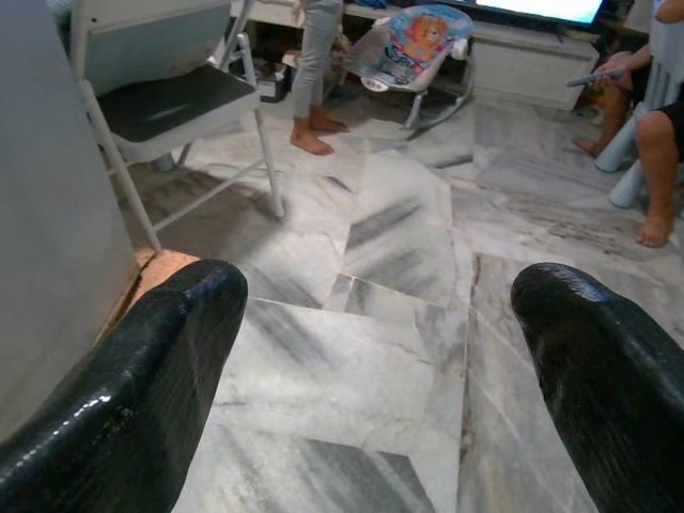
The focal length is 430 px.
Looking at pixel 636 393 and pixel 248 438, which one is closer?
pixel 636 393

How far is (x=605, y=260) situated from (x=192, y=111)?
47.96 inches

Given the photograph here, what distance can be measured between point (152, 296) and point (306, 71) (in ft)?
4.892

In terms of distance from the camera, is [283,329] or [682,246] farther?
[682,246]

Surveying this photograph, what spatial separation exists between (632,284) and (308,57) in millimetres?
1206

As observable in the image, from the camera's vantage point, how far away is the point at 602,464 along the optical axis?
0.236 feet

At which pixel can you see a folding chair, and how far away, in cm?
(161,97), 89.3 cm

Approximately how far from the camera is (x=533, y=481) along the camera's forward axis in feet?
2.679

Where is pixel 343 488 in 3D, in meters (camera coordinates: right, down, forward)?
(0.001, 0.424, 0.770)

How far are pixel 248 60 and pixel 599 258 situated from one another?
3.737 ft

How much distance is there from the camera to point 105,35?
0.705m

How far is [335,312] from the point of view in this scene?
103.9cm

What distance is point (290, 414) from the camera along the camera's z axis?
0.849 metres

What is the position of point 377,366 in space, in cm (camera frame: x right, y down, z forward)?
(7.6, 25.1, 94.8)

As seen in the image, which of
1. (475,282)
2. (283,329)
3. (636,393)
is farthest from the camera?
(475,282)

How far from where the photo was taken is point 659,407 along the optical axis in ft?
0.199

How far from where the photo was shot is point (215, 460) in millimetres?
774

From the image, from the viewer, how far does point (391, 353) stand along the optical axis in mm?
976
